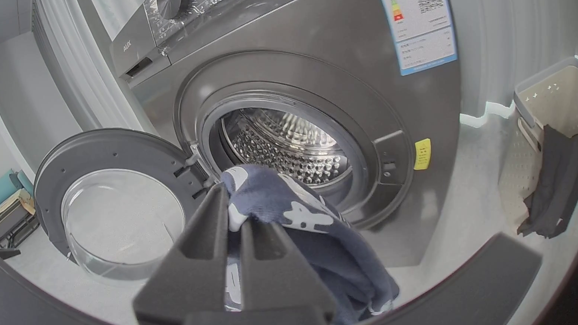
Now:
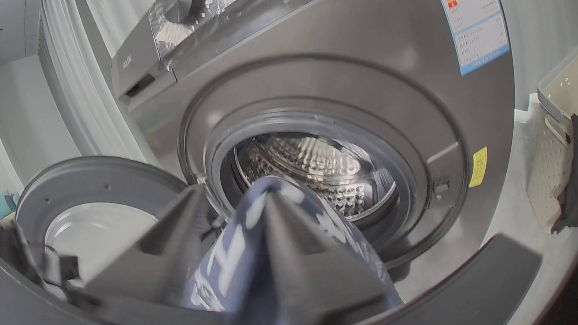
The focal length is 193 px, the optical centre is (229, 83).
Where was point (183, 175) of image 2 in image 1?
[178, 142]
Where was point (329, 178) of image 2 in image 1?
[310, 148]
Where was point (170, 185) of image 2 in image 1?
[169, 151]
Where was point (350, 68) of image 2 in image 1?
[308, 63]
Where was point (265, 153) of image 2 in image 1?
[253, 124]
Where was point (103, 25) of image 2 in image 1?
[98, 1]
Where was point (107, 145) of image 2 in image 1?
[106, 117]
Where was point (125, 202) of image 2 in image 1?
[130, 166]
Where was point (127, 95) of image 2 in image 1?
[127, 74]
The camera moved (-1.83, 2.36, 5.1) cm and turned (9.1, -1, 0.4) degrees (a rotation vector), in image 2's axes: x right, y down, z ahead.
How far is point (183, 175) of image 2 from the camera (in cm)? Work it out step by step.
Match in image 1: (178, 142)
Lens distortion: too large to triangulate
Depth ≈ 37.9 cm
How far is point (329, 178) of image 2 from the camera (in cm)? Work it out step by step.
Match in image 1: (310, 148)
Lens distortion: too large to triangulate
Depth ≈ 49.5 cm
